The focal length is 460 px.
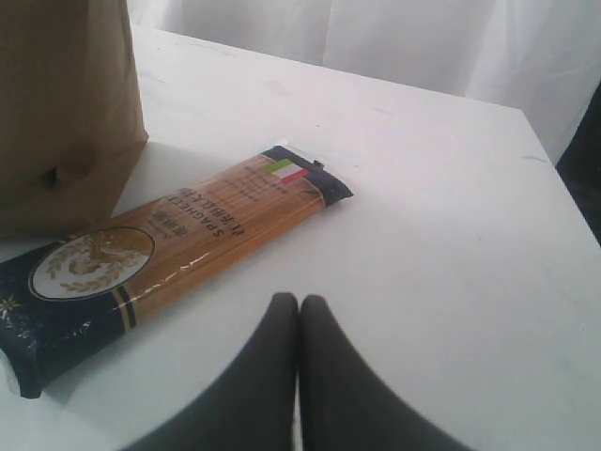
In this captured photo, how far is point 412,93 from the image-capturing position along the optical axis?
65.0cm

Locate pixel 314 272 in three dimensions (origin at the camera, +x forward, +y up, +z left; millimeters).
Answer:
(346, -50, -11)

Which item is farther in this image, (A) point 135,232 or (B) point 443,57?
(B) point 443,57

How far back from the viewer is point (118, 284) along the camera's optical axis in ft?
0.903

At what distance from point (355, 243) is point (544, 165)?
295 millimetres

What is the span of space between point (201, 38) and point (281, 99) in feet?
0.885

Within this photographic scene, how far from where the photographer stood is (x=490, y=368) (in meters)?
0.304

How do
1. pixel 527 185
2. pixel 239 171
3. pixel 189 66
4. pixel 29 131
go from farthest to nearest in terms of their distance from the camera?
pixel 189 66, pixel 527 185, pixel 239 171, pixel 29 131

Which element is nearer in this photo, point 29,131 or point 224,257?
point 29,131

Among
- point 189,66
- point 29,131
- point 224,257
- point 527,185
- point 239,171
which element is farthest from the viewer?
point 189,66

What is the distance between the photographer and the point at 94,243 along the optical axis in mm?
297

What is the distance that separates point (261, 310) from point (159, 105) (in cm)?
30.0

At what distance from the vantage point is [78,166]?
31.3cm

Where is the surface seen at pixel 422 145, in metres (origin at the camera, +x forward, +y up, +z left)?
(0.533, 0.070, -0.141)

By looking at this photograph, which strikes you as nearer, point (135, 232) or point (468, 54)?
point (135, 232)

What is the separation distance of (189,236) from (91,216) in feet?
0.248

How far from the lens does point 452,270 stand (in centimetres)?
37.3

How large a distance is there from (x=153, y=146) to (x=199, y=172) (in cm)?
6.0

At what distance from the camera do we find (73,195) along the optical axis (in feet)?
1.047

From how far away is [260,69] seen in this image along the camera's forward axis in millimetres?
638

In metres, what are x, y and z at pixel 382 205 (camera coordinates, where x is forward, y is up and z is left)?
(0.429, 0.001, -0.077)

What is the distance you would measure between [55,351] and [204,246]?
0.106m

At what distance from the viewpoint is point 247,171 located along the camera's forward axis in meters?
0.393
